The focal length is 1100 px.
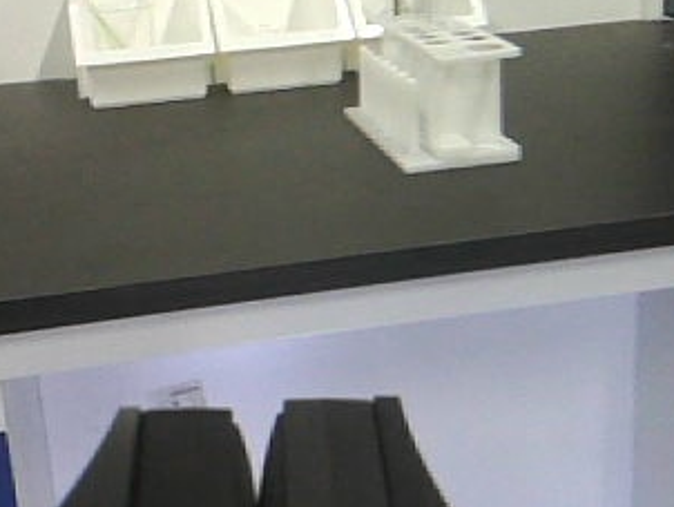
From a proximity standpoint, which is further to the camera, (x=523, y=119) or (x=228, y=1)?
(x=228, y=1)

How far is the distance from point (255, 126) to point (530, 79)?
0.328 metres

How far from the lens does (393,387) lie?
4.007 feet

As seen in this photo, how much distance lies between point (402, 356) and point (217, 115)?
12.94 inches

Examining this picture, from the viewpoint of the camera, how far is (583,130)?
100.2 centimetres

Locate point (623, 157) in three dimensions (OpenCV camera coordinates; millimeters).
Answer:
(234, -79, 921)

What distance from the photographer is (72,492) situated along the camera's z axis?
10.0 centimetres

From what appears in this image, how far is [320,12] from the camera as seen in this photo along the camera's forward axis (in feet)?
4.243

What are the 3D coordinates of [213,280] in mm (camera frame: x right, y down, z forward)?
(-82, 18, 723)

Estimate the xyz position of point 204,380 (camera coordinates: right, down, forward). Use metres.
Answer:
(-0.139, 0.134, 1.152)

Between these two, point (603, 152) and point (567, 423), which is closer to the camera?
point (603, 152)

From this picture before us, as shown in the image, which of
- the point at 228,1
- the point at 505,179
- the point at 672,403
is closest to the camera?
the point at 505,179

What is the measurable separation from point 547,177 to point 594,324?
1.372 feet

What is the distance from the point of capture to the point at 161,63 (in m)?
1.186

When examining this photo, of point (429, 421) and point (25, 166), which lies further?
point (429, 421)

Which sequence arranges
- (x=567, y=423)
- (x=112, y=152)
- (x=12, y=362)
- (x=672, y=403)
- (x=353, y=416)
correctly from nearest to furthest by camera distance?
(x=353, y=416) < (x=12, y=362) < (x=112, y=152) < (x=672, y=403) < (x=567, y=423)

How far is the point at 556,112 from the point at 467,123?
0.158 metres

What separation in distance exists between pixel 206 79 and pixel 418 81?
1.128ft

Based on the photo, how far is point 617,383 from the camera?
4.223 feet

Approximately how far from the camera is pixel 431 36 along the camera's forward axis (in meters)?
0.967

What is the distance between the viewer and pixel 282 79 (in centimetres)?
123.5

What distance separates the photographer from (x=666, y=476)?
124.7 cm

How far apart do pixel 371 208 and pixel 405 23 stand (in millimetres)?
278
